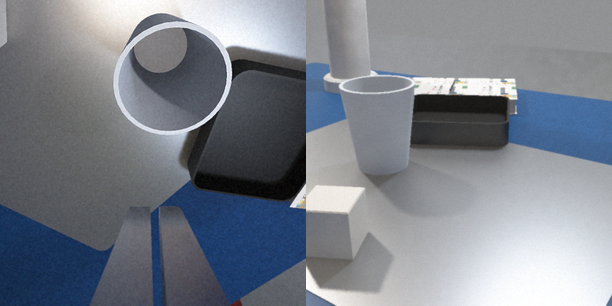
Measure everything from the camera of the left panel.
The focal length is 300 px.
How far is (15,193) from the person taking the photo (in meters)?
0.338

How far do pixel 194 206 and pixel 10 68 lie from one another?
252 mm

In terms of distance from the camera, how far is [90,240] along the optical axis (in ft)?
1.289

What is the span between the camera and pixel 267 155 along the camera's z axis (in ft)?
1.075

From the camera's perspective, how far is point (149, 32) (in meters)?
0.167

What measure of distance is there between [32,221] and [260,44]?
1.047ft

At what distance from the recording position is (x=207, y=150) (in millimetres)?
318

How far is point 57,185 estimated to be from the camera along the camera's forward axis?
13.22 inches

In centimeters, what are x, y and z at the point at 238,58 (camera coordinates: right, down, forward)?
(7.4, -8.3, 26.7)

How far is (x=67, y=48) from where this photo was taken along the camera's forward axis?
0.820 ft

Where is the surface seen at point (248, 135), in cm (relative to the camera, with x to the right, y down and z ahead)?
(9.6, -1.7, 31.1)

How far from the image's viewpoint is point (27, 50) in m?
0.248

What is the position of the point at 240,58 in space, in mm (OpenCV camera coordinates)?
(75, -83, 267)

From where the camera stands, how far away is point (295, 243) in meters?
0.423
